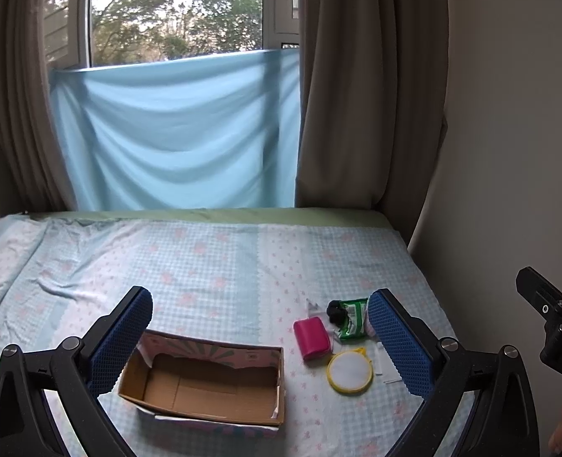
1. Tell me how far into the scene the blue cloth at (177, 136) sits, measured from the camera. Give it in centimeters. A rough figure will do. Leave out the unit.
103
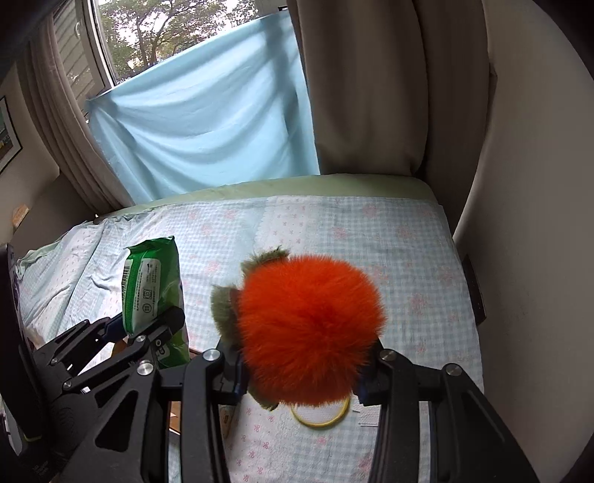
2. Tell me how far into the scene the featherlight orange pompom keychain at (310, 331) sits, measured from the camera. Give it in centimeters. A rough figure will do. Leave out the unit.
7
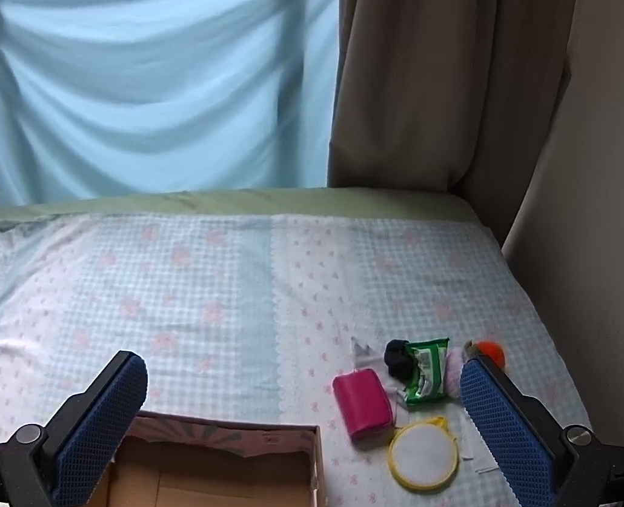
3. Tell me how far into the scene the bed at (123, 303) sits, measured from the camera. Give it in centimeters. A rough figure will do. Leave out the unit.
66
